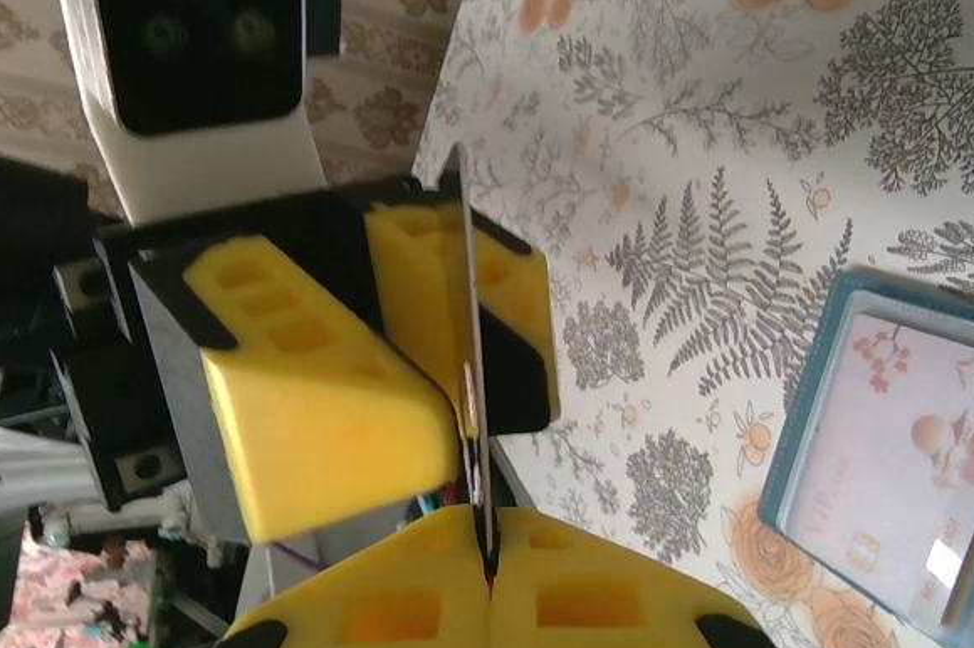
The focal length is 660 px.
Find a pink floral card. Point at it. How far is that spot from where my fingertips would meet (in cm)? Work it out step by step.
Where the fingertips would meet: pixel (490, 541), depth ≈ 9.3 cm
Pink floral card: pixel (911, 430), depth ≈ 20.6 cm
Forward = object depth − fingertip depth = 20.6 − 9.3 = 11.3 cm
Right of the fingertips ≈ 13.5 cm
Down from the fingertips ≈ 0.8 cm
Distance = √(forward² + right² + down²) = √(11.3² + 13.5² + 0.8²) = 17.6 cm
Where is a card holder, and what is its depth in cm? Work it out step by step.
Location: (889, 484)
Edges: (886, 279), (886, 608)
Apparent size = 608 − 279 = 329 px
Actual size ≈ 10.9 cm
Distance = focal length × actual size / apparent size = 660 × 10.9 / 329 = 21.9 cm
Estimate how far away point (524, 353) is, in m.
0.114
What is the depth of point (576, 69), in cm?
42.0
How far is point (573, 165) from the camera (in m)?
0.413
